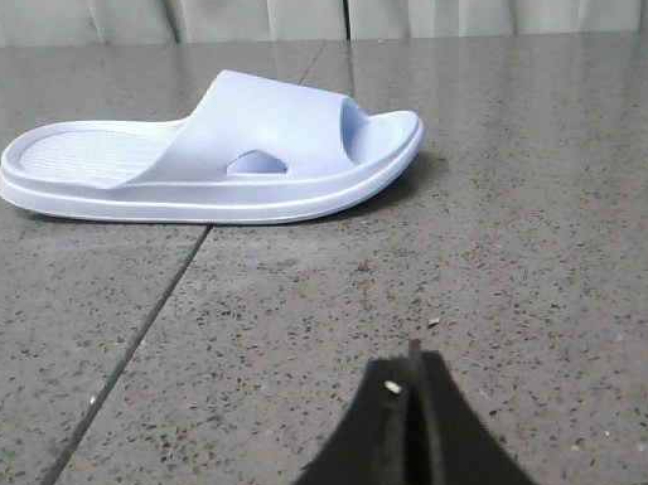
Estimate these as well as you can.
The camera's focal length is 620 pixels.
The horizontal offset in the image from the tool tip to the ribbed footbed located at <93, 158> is 17.4 cm to the left.
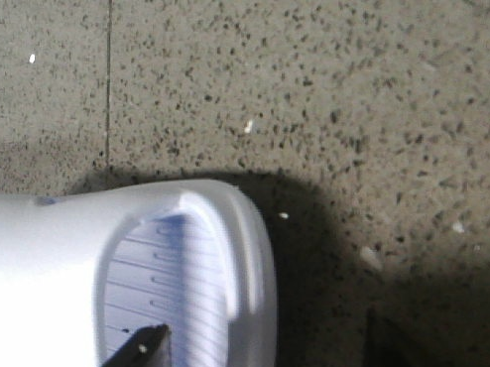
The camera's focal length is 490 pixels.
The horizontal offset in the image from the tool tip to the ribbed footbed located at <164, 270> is 3.1 cm to the left.
